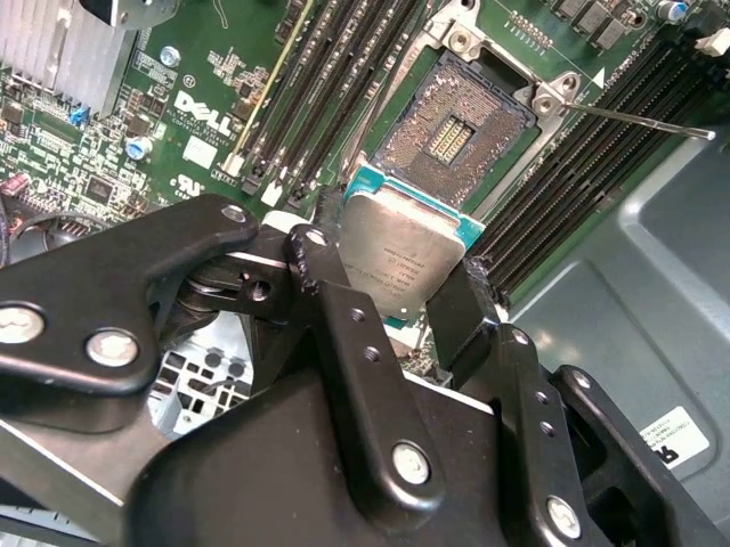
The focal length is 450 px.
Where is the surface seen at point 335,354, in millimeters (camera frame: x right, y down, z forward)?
(-5, 14, 75)

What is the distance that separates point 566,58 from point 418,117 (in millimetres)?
65

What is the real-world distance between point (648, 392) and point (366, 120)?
15.8 centimetres

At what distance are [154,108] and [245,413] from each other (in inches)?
7.11

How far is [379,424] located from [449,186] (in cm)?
16.9

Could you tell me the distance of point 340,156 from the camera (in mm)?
211

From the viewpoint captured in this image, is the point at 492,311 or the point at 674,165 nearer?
the point at 492,311

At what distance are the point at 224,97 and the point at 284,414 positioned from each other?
0.171 metres

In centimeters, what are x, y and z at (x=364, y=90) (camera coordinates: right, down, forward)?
(0.0, -7.8, 19.4)

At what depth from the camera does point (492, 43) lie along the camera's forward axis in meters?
0.180

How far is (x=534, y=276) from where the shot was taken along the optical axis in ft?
0.805

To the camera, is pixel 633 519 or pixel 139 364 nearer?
pixel 139 364

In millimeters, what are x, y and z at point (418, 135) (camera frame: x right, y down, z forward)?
(24, -61, 201)

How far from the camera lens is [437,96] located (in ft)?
0.634

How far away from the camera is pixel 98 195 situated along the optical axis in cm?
22.4

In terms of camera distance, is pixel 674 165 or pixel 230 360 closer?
pixel 674 165

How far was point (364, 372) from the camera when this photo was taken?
0.072m

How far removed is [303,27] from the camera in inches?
7.08

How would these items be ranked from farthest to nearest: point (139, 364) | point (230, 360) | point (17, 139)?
point (230, 360)
point (17, 139)
point (139, 364)

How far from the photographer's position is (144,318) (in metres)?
0.067

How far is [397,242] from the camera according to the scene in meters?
0.142

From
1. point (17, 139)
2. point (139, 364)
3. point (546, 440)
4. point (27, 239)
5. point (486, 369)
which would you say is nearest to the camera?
point (139, 364)

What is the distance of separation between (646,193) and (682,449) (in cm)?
12.3
